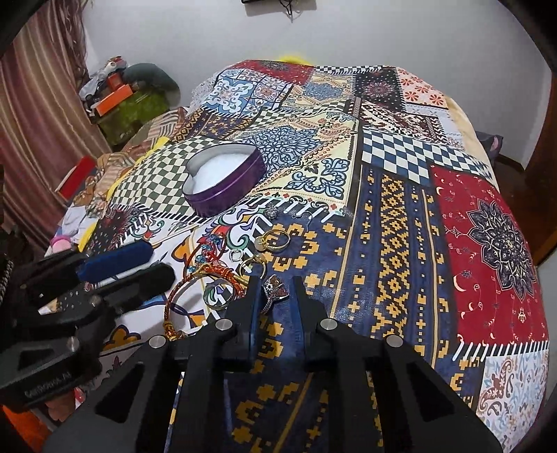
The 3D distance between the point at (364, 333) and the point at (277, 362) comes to 4.7 cm.
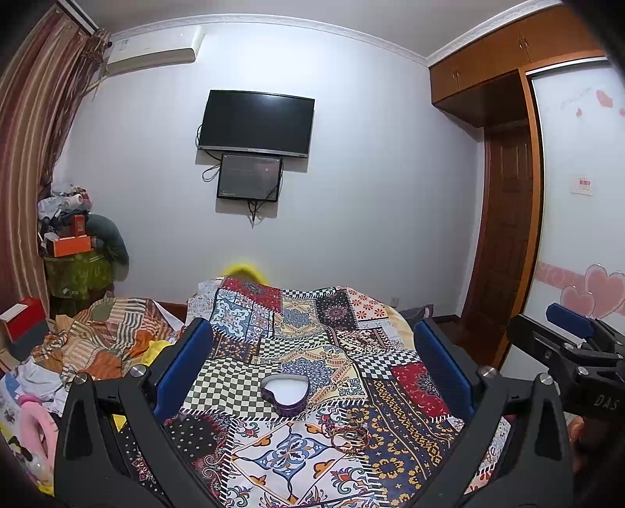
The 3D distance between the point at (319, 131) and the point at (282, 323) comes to 130.7 cm.
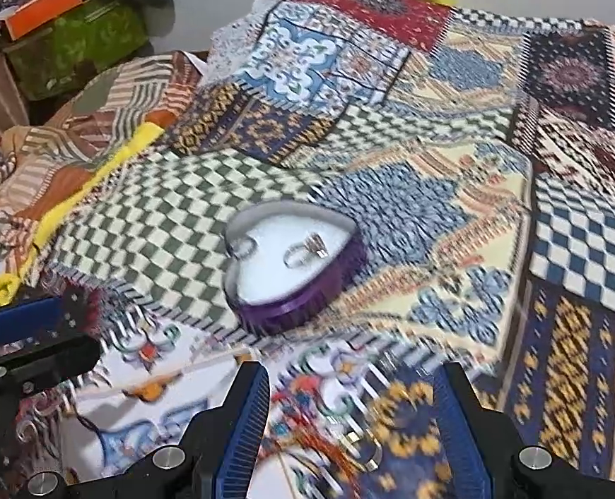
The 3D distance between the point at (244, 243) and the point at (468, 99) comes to 37.1 cm.
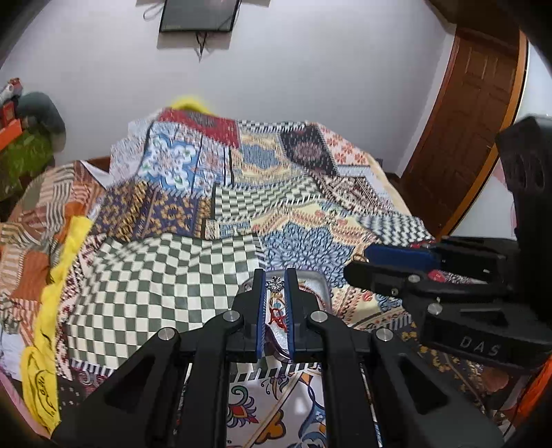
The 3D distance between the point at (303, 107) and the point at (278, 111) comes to 17.4 cm.
